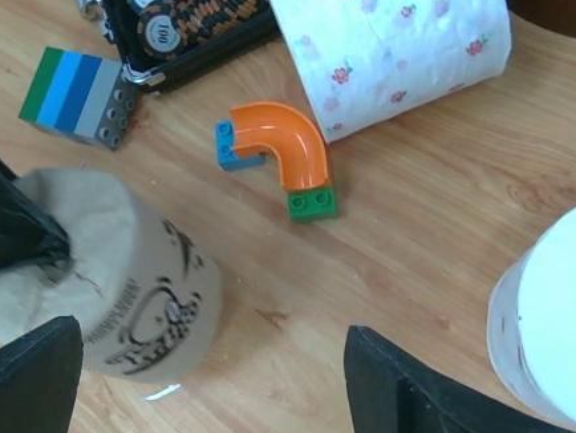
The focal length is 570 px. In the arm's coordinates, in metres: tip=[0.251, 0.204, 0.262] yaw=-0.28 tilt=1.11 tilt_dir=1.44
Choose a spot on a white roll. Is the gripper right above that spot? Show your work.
White roll: pixel (389, 13)
Where the gripper would land: (333, 366)
Offset right in the picture: about 0.051 m
Offset up in the picture: about 0.184 m
Picture right, in the arm's axes = (cos(yaw), sin(yaw)) = (cos(-0.28), sin(-0.28)) = (0.961, -0.276)
Picture up, in the arm's axes = (-sin(yaw), cos(yaw)) = (0.276, 0.961)
Move = offset right * picture right + offset up * picture up = 0.051 * (0.961, -0.276) + 0.184 * (0.276, 0.961) = (0.100, 0.163) m
Goal = tip + move = (0.251, 0.204) + (0.100, 0.163) = (0.351, 0.367) m
Distance to move = sqrt(0.100^2 + 0.163^2) = 0.191 m
Lined up (within 0.02 m)? 0.191 >= 0.02, so no
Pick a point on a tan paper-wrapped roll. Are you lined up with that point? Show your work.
Tan paper-wrapped roll: pixel (138, 292)
Where the gripper would land: (333, 366)
Offset right in the picture: about -0.081 m
Offset up in the picture: about 0.034 m
Picture right, in the arm's axes = (cos(yaw), sin(yaw)) = (cos(-0.28), sin(-0.28)) = (0.961, -0.276)
Picture up, in the arm's axes = (-sin(yaw), cos(yaw)) = (0.276, 0.961)
Move = offset right * picture right + offset up * picture up = -0.081 * (0.961, -0.276) + 0.034 * (0.276, 0.961) = (-0.068, 0.055) m
Goal = tip + move = (0.251, 0.204) + (-0.068, 0.055) = (0.183, 0.259) m
Distance to move = sqrt((-0.068)^2 + 0.055^2) = 0.087 m
Lined up (within 0.02 m)? 0.087 >= 0.02, so no
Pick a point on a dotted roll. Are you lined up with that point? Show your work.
Dotted roll: pixel (178, 24)
Where the gripper would land: (333, 366)
Offset right in the picture: about -0.098 m
Offset up in the picture: about 0.250 m
Picture right, in the arm's axes = (cos(yaw), sin(yaw)) = (cos(-0.28), sin(-0.28)) = (0.961, -0.276)
Picture up, in the arm's axes = (-sin(yaw), cos(yaw)) = (0.276, 0.961)
Move = offset right * picture right + offset up * picture up = -0.098 * (0.961, -0.276) + 0.250 * (0.276, 0.961) = (-0.025, 0.267) m
Goal = tip + move = (0.251, 0.204) + (-0.025, 0.267) = (0.226, 0.471) m
Distance to move = sqrt((-0.025)^2 + 0.267^2) = 0.268 m
Lined up (within 0.02 m)? 0.268 >= 0.02, so no
